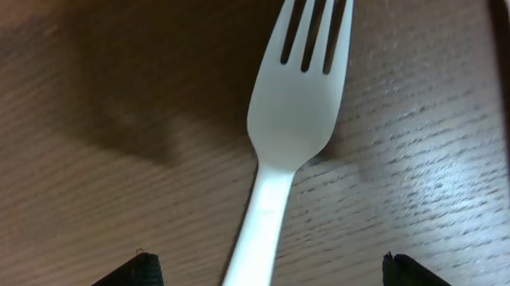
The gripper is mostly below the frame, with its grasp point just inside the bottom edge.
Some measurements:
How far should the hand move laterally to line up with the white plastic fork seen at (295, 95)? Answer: right by 0.4 inches
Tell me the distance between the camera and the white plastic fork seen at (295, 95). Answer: around 4.3 inches
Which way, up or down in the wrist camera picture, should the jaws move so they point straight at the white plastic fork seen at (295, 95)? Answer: up
